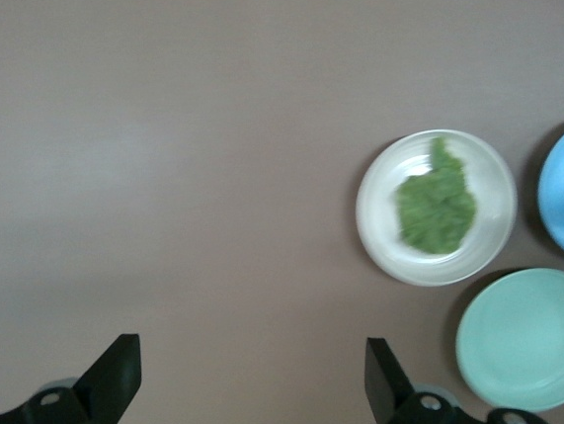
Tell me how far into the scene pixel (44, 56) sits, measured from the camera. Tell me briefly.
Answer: Relative to the camera, pixel (44, 56) sits at a depth of 474 mm.
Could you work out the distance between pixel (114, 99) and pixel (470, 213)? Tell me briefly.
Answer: Between pixel (114, 99) and pixel (470, 213), the distance is 480 mm.
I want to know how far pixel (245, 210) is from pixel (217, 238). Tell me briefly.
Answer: The Euclidean distance from pixel (245, 210) to pixel (217, 238) measures 53 mm.
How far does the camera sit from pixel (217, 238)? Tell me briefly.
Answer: The distance between the lens and pixel (217, 238) is 503 mm.
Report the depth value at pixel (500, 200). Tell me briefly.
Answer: The z-distance from the camera to pixel (500, 200) is 494 mm.
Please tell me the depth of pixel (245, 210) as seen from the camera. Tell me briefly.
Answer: The estimated depth of pixel (245, 210) from the camera is 500 mm.
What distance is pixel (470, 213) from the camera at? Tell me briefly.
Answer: From the viewpoint of this photo, pixel (470, 213) is 495 mm away.
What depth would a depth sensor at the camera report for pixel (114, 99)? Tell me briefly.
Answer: From the lens, pixel (114, 99) is about 481 mm away.
